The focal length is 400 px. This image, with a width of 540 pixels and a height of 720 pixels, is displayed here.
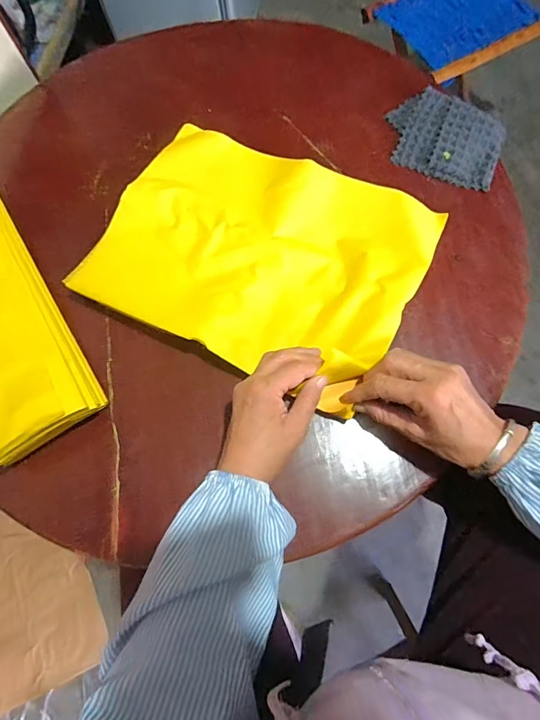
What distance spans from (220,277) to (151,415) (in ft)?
0.548

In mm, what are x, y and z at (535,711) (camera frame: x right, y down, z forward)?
(146, 193, 222)

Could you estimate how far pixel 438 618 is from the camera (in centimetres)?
39.6

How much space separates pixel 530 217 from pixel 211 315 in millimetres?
1044

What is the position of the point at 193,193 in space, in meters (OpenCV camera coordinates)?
(-0.089, -0.195, 0.475)

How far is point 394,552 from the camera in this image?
32.19 inches

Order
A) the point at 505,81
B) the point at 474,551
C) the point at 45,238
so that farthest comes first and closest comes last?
the point at 505,81 > the point at 45,238 > the point at 474,551

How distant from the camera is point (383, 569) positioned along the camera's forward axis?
81.3 centimetres

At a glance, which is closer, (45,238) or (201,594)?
(201,594)

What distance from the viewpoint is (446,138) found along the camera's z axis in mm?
514

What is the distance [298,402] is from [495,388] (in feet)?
0.738

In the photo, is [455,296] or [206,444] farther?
[455,296]

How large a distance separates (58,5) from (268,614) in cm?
155.1

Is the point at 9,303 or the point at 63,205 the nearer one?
the point at 9,303

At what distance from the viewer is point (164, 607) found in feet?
0.947

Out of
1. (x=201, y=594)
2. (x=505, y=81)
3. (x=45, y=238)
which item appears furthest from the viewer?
(x=505, y=81)

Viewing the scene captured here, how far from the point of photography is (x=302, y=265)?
1.499 ft

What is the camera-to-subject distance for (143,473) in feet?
1.318

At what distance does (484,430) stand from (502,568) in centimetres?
13.4

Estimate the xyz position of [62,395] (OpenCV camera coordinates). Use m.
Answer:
(-0.202, 0.035, 0.394)

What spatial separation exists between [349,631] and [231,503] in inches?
24.69

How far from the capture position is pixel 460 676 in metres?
0.255

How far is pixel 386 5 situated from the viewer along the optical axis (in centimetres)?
92.7
